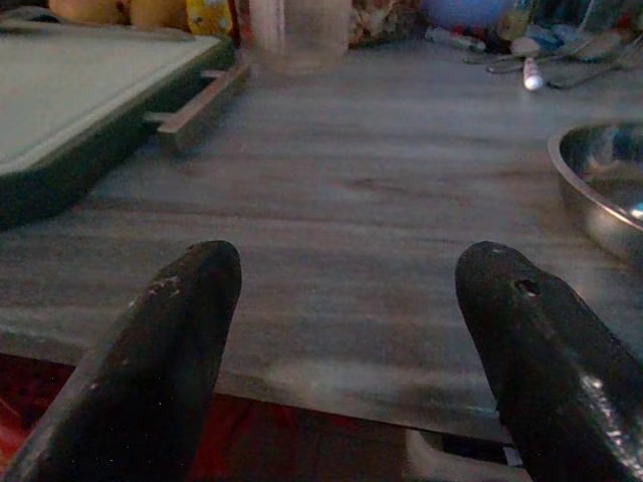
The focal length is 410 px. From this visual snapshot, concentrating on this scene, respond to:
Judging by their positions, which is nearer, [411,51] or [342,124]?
[342,124]

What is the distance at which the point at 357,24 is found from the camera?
1.342 ft

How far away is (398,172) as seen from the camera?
21.4 centimetres

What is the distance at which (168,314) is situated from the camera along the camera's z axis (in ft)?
0.22

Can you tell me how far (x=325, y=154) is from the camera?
8.95 inches

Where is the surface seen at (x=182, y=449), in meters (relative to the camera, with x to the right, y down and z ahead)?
(-0.024, 0.035, 0.068)

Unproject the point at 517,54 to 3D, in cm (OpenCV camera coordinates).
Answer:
(19.5, -18.9, 41.3)

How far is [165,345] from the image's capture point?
6.3 centimetres

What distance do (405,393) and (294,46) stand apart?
30.3 cm

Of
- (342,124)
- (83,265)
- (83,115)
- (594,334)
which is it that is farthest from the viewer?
(342,124)

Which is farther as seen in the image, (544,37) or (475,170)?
(544,37)

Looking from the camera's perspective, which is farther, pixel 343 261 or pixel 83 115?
pixel 83 115

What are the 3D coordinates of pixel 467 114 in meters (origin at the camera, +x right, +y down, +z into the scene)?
(0.099, -0.087, 0.284)

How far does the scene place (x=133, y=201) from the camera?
184 millimetres

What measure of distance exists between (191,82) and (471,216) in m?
0.21

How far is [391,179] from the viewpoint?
0.682 feet

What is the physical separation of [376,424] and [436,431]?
17mm

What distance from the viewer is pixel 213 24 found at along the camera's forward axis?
1.240 ft

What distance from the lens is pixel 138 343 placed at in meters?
0.06

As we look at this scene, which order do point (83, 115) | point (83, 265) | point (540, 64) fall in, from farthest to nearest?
1. point (540, 64)
2. point (83, 115)
3. point (83, 265)

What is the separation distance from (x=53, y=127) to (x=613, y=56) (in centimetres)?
50.2

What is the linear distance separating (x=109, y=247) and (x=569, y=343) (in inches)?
6.19

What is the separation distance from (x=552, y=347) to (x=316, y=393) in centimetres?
7.1
